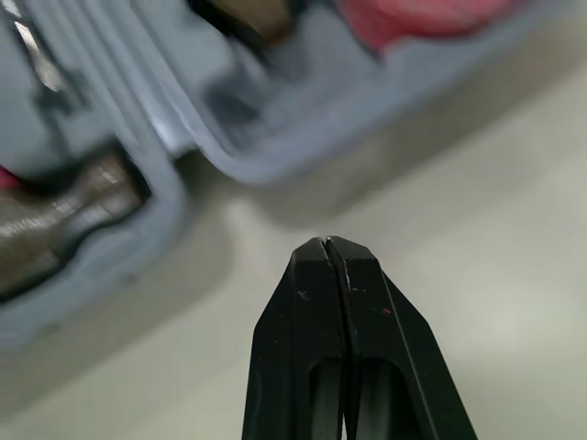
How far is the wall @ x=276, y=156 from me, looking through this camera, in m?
Close to 0.089 metres.
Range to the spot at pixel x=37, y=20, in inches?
Its depth is about 3.9 inches.
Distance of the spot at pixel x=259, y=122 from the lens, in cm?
The spot at pixel x=259, y=122 sits about 9.5 centimetres away.
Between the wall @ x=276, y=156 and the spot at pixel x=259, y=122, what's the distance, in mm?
approx 13 millimetres
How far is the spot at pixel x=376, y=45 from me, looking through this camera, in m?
0.095 metres or so.
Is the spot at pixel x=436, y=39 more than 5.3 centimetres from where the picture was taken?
yes
